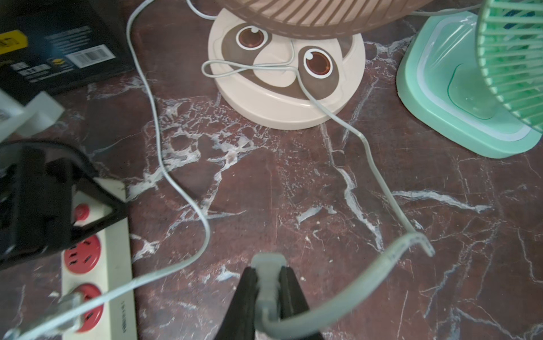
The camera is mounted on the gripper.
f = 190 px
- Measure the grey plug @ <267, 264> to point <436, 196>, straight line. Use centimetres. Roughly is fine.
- My estimate is 26 cm.
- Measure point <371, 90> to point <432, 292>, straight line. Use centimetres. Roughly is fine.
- My estimate is 25 cm.
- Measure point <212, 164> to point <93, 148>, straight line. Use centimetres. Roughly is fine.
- My estimate is 15 cm.
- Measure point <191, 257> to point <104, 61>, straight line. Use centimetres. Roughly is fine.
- My estimate is 25 cm.
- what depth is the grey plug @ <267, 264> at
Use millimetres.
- The grey plug @ <267, 264> sits about 96 mm away.
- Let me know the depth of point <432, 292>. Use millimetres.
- I'd say 223 mm.
